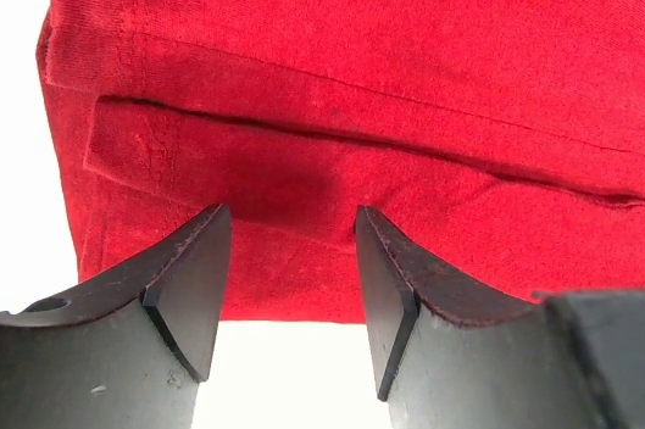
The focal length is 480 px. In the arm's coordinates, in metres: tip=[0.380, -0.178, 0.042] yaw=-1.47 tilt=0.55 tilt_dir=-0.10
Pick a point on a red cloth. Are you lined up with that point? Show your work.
Red cloth: at (451, 45)
Spot straight below the gripper: (288, 195)
Error right in the picture: about 0.053 m
Error up in the picture: about 0.049 m
Picture right, in the arm's axes = (cos(yaw), sin(yaw)) = (cos(-1.47), sin(-1.47)) = (0.101, -0.995)
Picture up, in the arm's axes = (-sin(yaw), cos(yaw)) = (0.995, 0.101)
Move = error right * picture right + error up * picture up = 0.053 * (0.101, -0.995) + 0.049 * (0.995, 0.101) = (0.054, -0.048) m
Goal = tip + move = (0.380, -0.178) + (0.054, -0.048) = (0.434, -0.226) m
Length of the move = sqrt(0.054^2 + (-0.048)^2) = 0.072 m
Lined up (within 0.02 m)? 0.072 >= 0.02, so no
